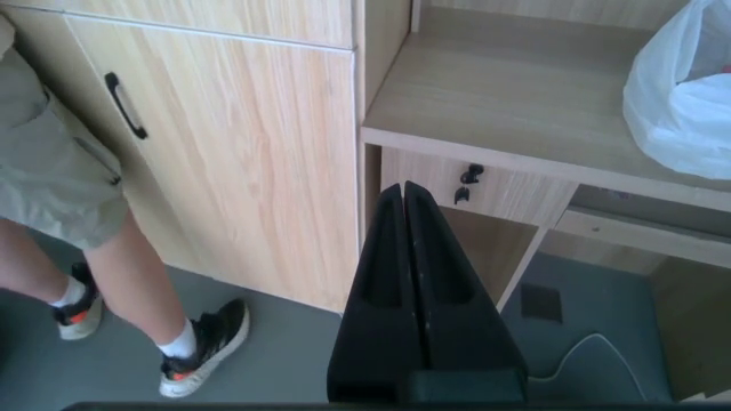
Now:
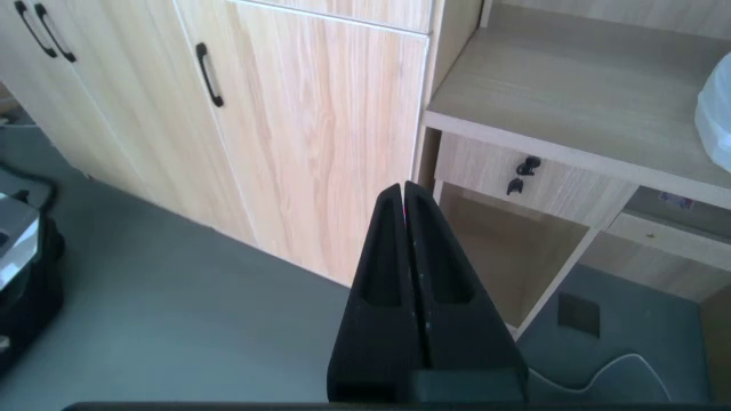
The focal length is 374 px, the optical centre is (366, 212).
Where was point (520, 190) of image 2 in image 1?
[467, 197]
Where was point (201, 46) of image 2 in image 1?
[111, 76]
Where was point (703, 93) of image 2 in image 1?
[627, 87]
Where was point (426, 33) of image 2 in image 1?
[350, 49]
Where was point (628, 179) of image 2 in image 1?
[569, 179]
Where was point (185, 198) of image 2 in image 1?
hidden
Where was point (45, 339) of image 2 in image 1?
out of view
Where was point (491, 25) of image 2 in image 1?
[422, 29]
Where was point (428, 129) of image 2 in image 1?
[368, 145]
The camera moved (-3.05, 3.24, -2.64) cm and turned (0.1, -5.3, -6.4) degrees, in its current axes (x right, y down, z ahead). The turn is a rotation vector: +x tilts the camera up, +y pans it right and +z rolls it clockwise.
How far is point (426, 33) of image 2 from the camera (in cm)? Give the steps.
In image 1: (350, 49)
Lens distortion: small
With the camera's turn undone = (350, 49) rotated by (-0.1, 5.3, 6.4) degrees = (403, 51)
Parallax in x = 403 - 426 = -23 px
Pixels from centre = 403 - 366 = 37 px
Depth = (focal length × move right - pixels from centre × move ahead) / parallax = (374 × (-3.05) - 37 × (-2.64)) / (-23) = (-1140.7 - (-97.68)) / (-23) = -1043.02 / (-23) = 45.3 cm
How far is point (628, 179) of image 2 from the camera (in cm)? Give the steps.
In image 1: (569, 179)
Lens distortion: small
With the camera's turn undone = (569, 179) rotated by (-0.1, 5.3, 6.4) degrees = (619, 204)
Parallax in y = 204 - 179 = 25 px
Pixels from centre = 204 - 212 = -8 px
Depth = (focal length × move down - pixels from centre × move ahead) / parallax = (374 × 3.24 - (-8) × (-2.64)) / 25 = (1211.76 - 21.12) / 25 = 1190.64 / 25 = 47.6 cm
